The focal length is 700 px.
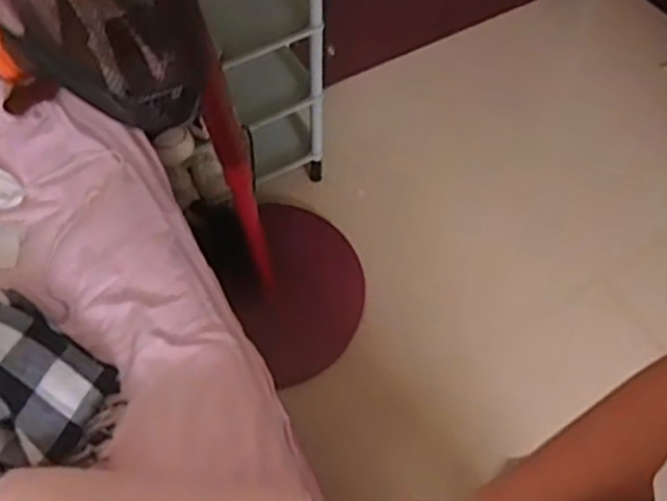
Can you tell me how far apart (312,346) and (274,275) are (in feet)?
0.645

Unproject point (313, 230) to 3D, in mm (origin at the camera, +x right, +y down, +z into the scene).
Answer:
(-48, -50, 1695)

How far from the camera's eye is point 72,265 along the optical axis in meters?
1.018

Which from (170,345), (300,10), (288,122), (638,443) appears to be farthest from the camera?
(288,122)

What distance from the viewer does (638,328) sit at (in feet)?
6.041

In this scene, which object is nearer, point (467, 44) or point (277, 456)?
point (277, 456)

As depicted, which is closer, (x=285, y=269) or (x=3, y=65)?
(x=3, y=65)

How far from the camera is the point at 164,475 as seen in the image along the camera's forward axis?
0.844 metres

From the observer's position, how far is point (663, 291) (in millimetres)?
1859

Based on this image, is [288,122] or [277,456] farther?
[288,122]

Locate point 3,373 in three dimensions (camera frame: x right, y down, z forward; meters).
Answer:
(-0.403, 0.148, 0.869)

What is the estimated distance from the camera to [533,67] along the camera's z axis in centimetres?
201.4

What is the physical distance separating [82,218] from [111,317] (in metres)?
0.185

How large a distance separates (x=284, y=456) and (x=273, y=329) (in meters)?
0.809

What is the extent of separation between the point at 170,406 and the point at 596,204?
4.693 feet

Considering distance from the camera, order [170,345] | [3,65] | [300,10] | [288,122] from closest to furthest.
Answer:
[170,345]
[3,65]
[300,10]
[288,122]

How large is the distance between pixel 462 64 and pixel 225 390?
1.427 meters

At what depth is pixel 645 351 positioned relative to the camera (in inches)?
72.01

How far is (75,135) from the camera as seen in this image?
1.136 meters

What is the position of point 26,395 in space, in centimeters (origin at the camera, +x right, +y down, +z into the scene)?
(-37.8, 17.6, 87.9)

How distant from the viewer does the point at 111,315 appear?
98.1 cm

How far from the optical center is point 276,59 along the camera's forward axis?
59.15 inches

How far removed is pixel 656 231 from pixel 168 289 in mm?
1411
